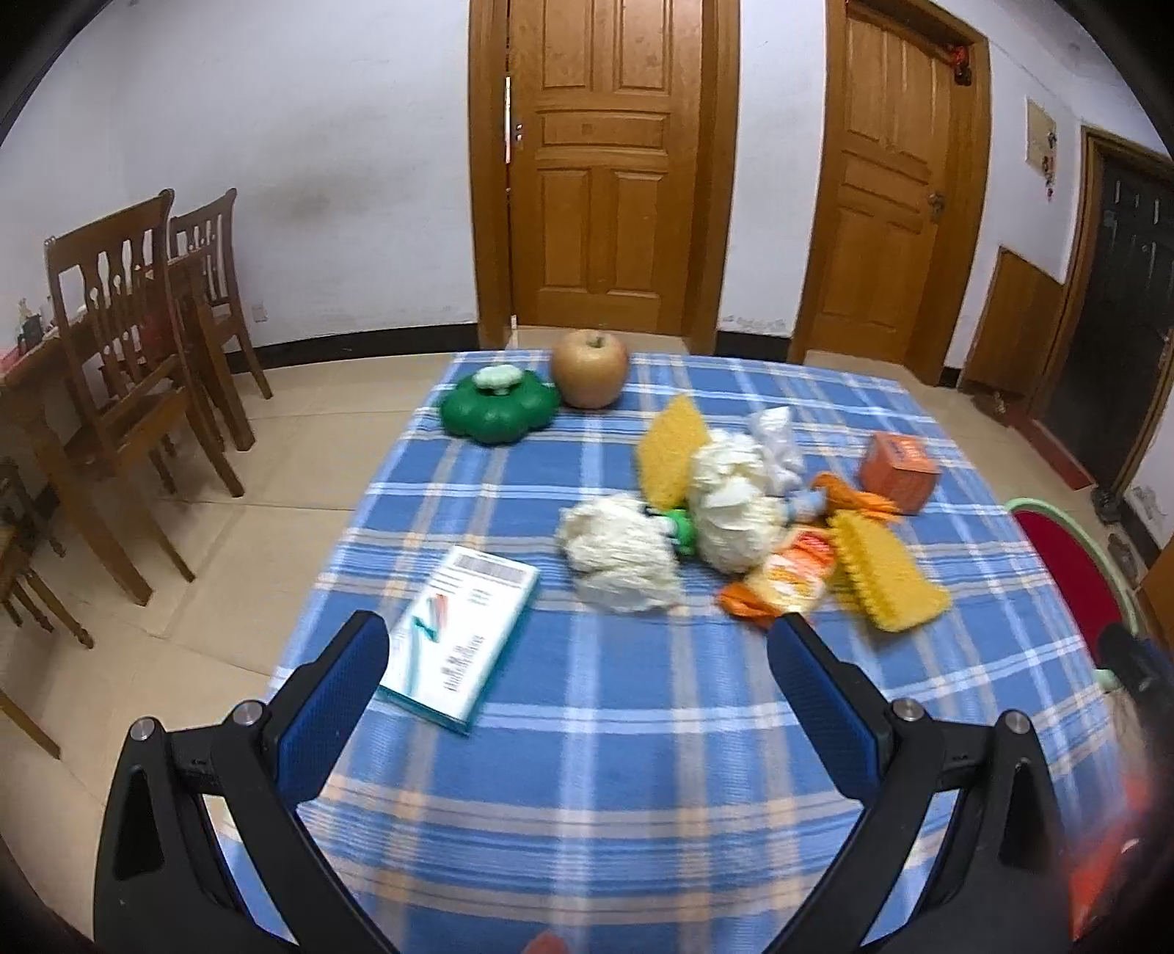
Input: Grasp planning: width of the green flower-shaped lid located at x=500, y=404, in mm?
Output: The green flower-shaped lid located at x=500, y=404: about 91 millimeters.
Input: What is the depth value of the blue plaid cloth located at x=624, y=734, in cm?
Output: About 17.2 centimeters.
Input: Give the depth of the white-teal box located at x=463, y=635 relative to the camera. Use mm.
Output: 189 millimeters, roughly.
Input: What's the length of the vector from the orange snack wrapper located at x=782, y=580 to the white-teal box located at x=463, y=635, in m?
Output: It's about 0.158 meters.
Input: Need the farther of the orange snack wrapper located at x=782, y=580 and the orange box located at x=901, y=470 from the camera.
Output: My answer is the orange box.
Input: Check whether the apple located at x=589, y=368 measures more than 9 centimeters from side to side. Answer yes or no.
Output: no
